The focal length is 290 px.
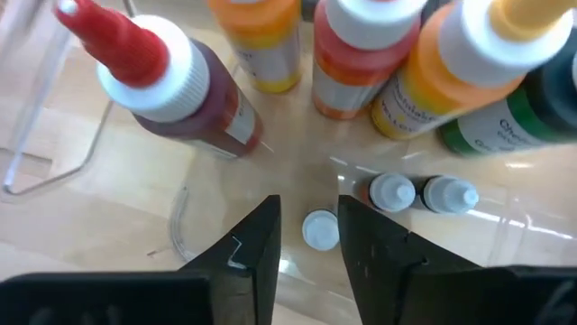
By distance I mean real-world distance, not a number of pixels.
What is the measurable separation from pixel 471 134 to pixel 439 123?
27 millimetres

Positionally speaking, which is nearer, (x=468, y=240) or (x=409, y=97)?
(x=409, y=97)

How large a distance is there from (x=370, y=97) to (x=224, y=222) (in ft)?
0.353

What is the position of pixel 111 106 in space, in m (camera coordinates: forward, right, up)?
(0.187, -0.112, 0.036)

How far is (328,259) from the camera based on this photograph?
16.8cm

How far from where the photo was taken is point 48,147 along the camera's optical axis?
0.614ft

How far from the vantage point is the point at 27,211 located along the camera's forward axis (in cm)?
18.4

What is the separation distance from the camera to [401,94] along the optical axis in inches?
4.77

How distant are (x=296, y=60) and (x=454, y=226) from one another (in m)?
0.127

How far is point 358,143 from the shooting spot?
0.173 metres

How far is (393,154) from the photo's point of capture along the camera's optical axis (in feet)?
0.562

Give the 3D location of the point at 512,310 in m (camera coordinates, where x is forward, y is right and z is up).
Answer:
(0.037, 0.029, -0.019)

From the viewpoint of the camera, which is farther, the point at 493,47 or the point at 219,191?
the point at 219,191

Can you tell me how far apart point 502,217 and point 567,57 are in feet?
0.348

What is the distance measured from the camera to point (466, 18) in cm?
7.6

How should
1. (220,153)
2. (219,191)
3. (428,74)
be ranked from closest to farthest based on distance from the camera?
(428,74) → (220,153) → (219,191)

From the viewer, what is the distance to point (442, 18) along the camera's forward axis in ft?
0.279

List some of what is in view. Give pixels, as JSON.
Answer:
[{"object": "tiny food coloring bottle", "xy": [319, 228]}]
